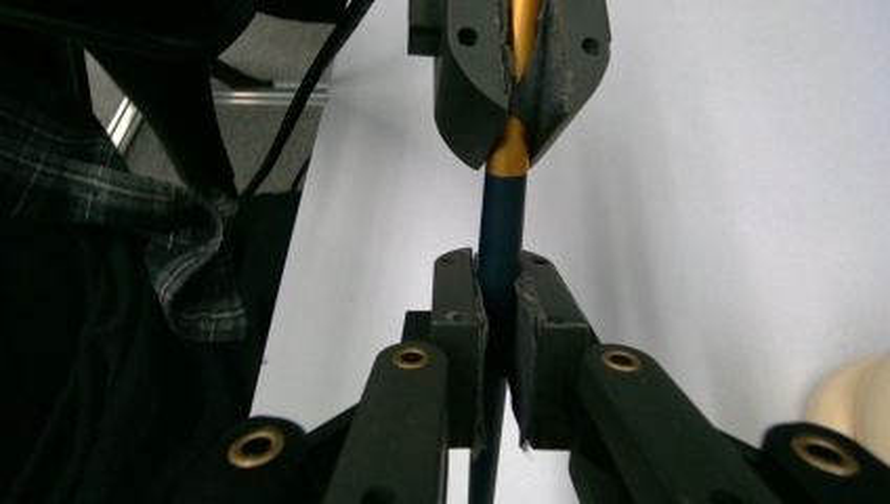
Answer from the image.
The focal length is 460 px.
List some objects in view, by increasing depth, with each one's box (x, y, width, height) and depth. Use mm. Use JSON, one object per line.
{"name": "beige round object", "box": [804, 355, 82, 88], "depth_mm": 203}
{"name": "black chair", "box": [0, 0, 344, 195], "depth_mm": 327}

